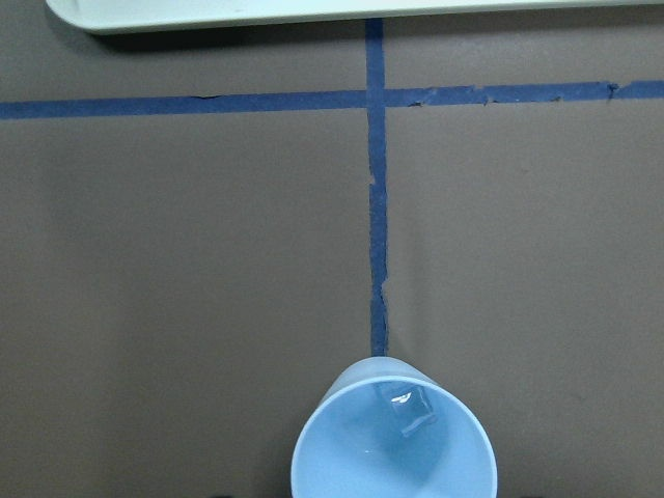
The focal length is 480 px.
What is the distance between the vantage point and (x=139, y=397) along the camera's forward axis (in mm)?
268

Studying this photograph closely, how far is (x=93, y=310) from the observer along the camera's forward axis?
270 millimetres

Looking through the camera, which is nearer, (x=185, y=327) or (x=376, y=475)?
(x=376, y=475)

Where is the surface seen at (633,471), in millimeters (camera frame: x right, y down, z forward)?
(160, 120, 254)

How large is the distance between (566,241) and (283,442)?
189 millimetres

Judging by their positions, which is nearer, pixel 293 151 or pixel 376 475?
pixel 376 475

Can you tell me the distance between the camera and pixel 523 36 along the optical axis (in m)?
0.259

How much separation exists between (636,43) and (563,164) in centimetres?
7.6

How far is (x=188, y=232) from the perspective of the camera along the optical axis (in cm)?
26.7

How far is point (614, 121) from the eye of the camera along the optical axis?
256 mm

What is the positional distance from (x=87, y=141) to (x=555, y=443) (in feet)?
1.005

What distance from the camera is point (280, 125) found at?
0.869 ft

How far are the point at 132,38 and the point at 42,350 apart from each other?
7.21 inches

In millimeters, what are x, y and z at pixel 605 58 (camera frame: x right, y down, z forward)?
(146, -102, 257)

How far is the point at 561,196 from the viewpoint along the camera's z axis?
0.844 feet

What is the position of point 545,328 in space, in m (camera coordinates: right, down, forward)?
(0.114, 0.043, 0.257)

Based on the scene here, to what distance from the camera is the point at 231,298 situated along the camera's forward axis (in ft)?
0.872

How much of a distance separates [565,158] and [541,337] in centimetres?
9.7

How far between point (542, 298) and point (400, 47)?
0.512 ft

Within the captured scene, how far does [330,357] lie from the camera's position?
26.3cm
